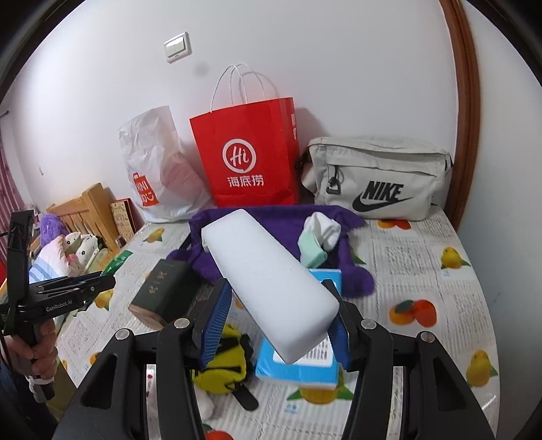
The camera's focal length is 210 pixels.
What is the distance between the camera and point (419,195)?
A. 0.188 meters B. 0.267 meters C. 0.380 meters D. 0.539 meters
C.
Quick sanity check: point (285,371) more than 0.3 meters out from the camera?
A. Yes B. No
B.
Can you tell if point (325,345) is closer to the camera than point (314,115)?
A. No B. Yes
B.
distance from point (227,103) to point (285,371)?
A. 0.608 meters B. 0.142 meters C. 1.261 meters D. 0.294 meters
A.
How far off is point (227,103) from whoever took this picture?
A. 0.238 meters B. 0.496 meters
B.
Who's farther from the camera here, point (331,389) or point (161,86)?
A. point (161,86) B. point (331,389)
A.
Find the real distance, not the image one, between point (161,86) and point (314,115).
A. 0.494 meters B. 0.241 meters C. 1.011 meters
A.
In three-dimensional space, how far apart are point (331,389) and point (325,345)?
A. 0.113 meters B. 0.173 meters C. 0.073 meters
C.
